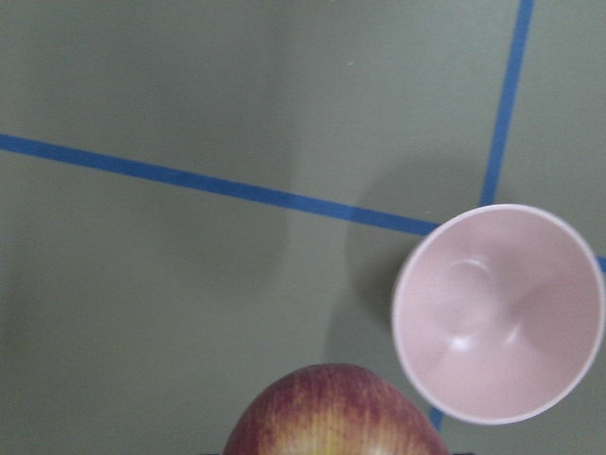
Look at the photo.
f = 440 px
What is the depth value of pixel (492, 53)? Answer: about 29.7cm
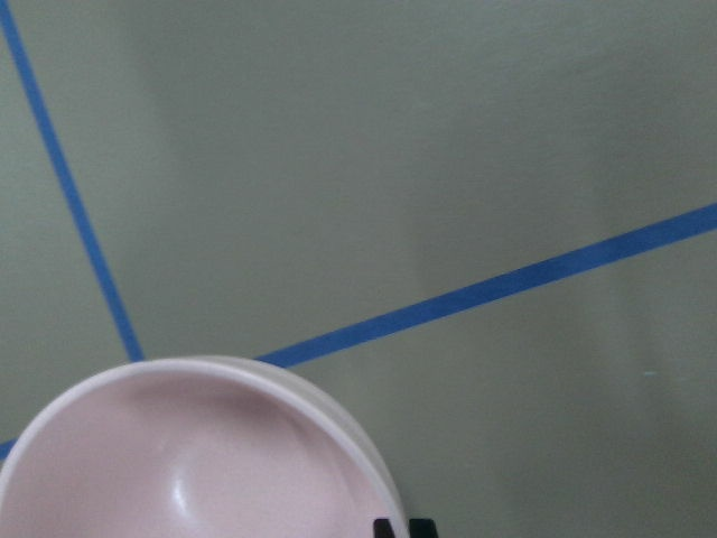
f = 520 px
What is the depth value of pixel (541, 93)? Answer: about 22.5cm
